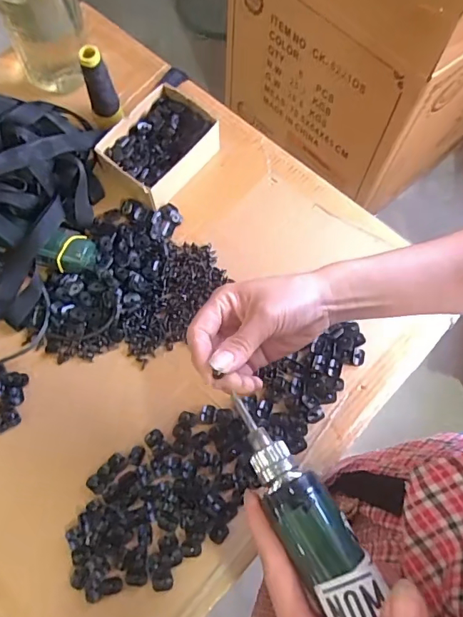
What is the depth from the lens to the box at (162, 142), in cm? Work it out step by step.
Opposite edges: (128, 197), (210, 115)
Real span across the line of sight: about 14.6 cm
Span in pixels = sqrt((210 - 128)^2 + (197 - 115)^2) = 116 px
Focal length: about 470 px
Depth = focal length * real span / span in pixels = 470 * 14.6 / 116 = 59.2 cm
